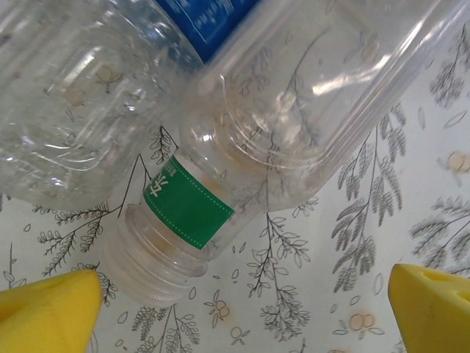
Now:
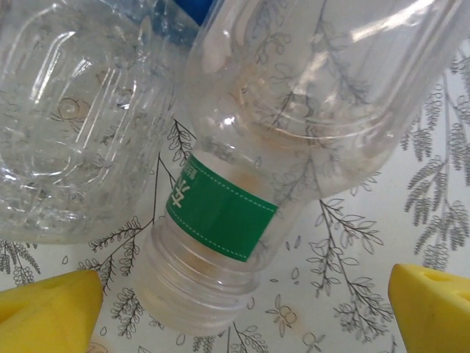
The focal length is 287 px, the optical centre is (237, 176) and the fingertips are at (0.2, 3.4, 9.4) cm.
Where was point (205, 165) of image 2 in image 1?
[185, 167]
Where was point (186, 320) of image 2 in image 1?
[141, 290]
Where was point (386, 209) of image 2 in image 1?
[317, 234]
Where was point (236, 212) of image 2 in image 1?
[201, 208]
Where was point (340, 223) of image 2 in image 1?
[279, 238]
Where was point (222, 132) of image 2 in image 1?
[199, 144]
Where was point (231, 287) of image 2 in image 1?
[184, 268]
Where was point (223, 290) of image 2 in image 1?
[177, 269]
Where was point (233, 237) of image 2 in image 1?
[195, 227]
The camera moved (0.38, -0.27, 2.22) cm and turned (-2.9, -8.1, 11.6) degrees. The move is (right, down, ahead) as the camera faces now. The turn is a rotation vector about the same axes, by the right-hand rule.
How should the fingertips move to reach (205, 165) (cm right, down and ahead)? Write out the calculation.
In image 1: (185, 167)
Lens distortion: small
Without the rotation = (185, 167) rotated by (2.9, 8.1, -11.6) degrees = (224, 159)
Shift in x = 224 - 205 = 19 px
Pixels from centre = 224 - 237 = -13 px
Depth = (focal length * move right - pixels from centre * move ahead) / shift = (287 * 0.38 - (-13) * 2.22) / 19 = (109.06 - (-28.86)) / 19 = 137.92 / 19 = 7.3 cm
Right of the camera = (x - centre x) * depth / focal length = (205 - 237) * 7.3 / 287 = -0.8 cm
Down from the camera = (y - centre y) * depth / focal length = (165 - 176) * 7.3 / 287 = -0.3 cm
Offset = (right, down, depth) - fingertips = (-0.8, -0.3, 7.3) - (0.2, 3.4, 9.4) = (-1.0, -3.7, -2.1) cm
Between the fingers? no
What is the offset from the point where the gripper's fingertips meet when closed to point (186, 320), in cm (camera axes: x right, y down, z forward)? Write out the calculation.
In image 1: (141, 290)
Lens distortion: small
Without the rotation = (141, 290) rotated by (2.9, 8.1, -11.6) degrees = (207, 282)
Shift in y = 282 - 320 = -38 px
Pixels from centre = 282 - 176 = 106 px
Depth = (focal length * move down - pixels from centre * move ahead) / shift = (287 * (-0.27) - 106 * 2.22) / (-38) = (-77.49 - 235.32) / (-38) = -312.81 / (-38) = 8.2 cm
Right of the camera = (x - centre x) * depth / focal length = (186 - 237) * 8.2 / 287 = -1.5 cm
Down from the camera = (y - centre y) * depth / focal length = (320 - 176) * 8.2 / 287 = 4.1 cm
Offset = (right, down, depth) - fingertips = (-1.5, 4.1, 8.2) - (0.2, 3.4, 9.4) = (-1.7, 0.7, -1.2) cm
Between the fingers? yes
